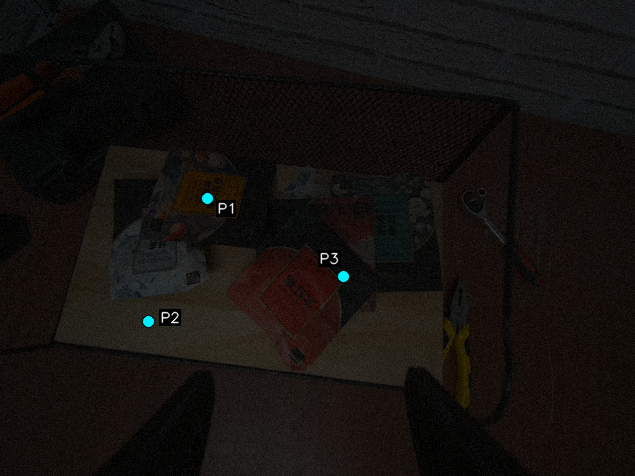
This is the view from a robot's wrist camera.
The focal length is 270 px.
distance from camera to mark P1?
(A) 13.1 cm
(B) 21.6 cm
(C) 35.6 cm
B

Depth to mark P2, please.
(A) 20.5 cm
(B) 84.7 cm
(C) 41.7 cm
A

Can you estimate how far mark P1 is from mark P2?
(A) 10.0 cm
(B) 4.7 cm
A

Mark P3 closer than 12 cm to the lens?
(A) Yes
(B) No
B

